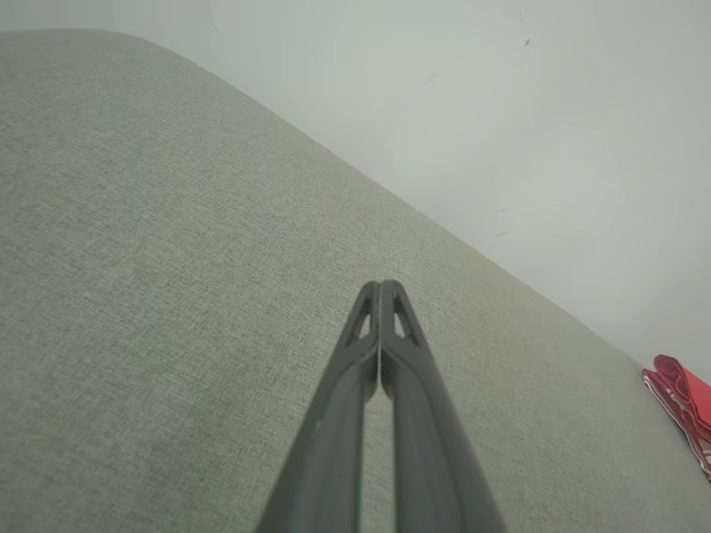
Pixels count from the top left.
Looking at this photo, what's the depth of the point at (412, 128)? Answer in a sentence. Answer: It's about 58.6 centimetres away.
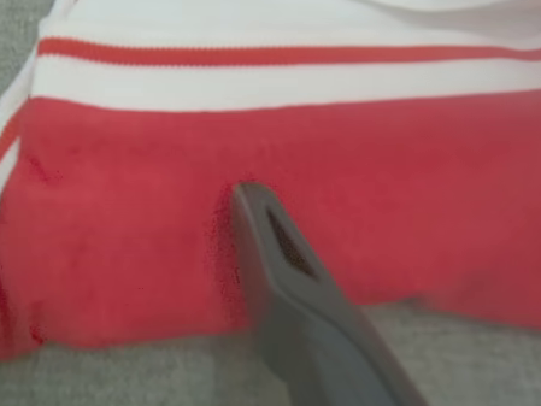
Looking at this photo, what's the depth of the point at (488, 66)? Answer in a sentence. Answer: It's about 15.3 centimetres away.
